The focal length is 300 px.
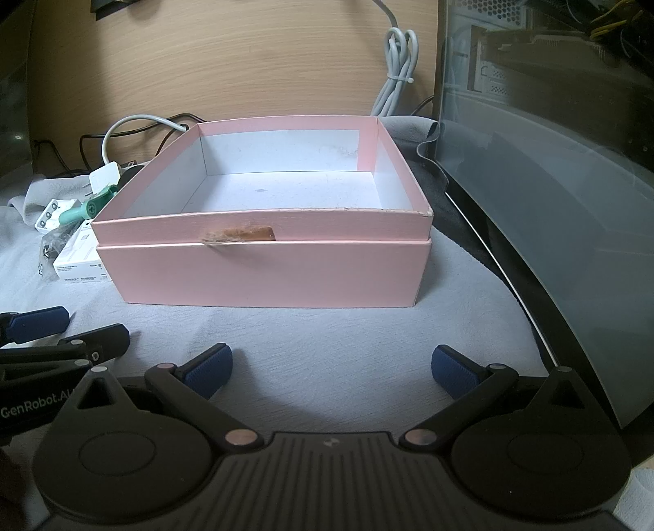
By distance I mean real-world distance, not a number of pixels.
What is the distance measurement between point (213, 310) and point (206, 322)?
10 millimetres

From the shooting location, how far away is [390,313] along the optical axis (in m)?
0.182

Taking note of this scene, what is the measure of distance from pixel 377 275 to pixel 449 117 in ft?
0.724

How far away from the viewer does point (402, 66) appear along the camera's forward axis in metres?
0.290

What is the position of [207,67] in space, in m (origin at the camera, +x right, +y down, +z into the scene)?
(-0.173, -0.284, 0.324)

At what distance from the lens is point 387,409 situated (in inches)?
5.24

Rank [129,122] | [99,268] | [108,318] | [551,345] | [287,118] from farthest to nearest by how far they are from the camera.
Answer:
[129,122] → [287,118] → [99,268] → [108,318] → [551,345]

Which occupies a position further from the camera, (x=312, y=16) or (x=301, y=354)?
(x=312, y=16)

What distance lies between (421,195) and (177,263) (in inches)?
5.59

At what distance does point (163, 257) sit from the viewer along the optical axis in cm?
15.6

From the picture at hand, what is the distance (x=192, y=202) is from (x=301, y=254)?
17.8 cm

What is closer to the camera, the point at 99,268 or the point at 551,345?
the point at 551,345

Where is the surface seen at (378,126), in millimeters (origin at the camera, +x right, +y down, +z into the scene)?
(46, -148, 282)

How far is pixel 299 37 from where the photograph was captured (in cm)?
30.8

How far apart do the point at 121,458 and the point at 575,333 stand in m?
0.179

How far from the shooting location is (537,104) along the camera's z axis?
0.459ft

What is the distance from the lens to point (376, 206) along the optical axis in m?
0.275

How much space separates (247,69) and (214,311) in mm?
336

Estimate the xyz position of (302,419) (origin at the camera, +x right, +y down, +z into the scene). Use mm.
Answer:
(-14, 68, 130)

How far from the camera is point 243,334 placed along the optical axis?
0.168 metres

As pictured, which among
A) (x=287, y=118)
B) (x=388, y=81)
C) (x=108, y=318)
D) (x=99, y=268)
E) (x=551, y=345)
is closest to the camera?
(x=551, y=345)

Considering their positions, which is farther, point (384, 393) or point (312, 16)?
point (312, 16)

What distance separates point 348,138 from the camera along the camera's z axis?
30.0 centimetres
